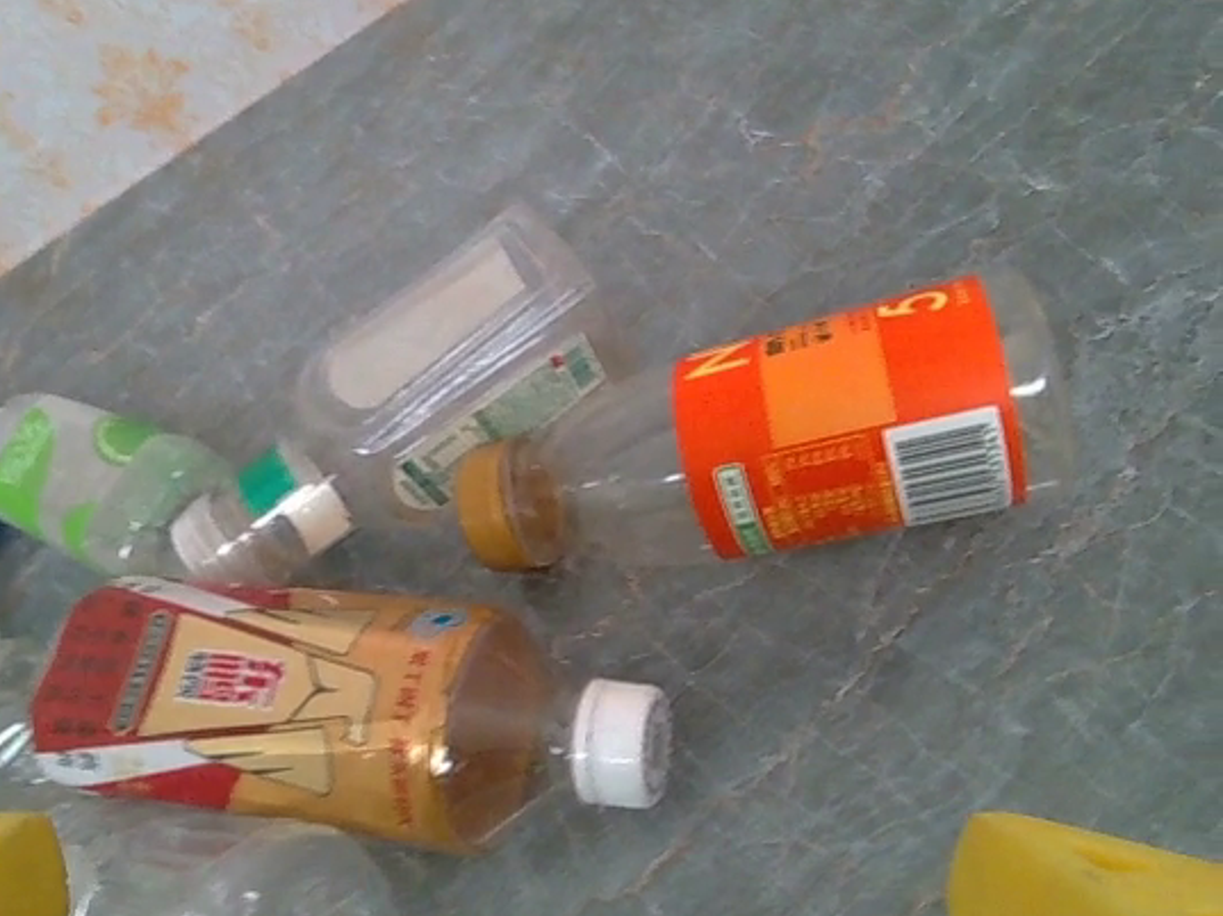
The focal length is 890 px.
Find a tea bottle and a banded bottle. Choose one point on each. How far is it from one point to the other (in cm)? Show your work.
Tea bottle: pixel (335, 721), depth: about 21.9 cm
Banded bottle: pixel (836, 424), depth: about 20.9 cm
Gap in the image plane: about 14.0 cm
Depth gap = 21.9 - 20.9 = 1.0 cm
Total distance = sqrt(gap in the image plane^2 + depth gap^2) = sqrt(14.0^2 + 1.0^2) = 14.0 cm
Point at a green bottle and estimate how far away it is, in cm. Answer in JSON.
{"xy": [108, 470], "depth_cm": 31.2}
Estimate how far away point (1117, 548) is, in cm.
22.6
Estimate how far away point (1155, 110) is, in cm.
27.8
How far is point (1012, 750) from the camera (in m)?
0.22
